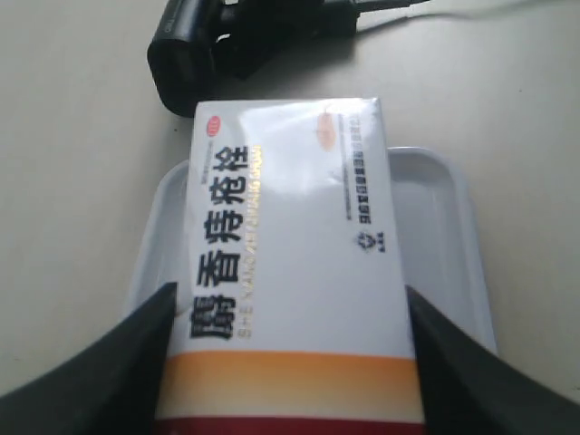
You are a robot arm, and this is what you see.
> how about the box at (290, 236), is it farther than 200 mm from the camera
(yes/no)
No.
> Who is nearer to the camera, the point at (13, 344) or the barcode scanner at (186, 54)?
point at (13, 344)
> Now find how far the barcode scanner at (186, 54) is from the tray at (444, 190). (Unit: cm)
18.9
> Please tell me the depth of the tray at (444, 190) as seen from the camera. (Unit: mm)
266
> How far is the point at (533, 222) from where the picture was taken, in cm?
25.1
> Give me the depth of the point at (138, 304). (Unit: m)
0.258
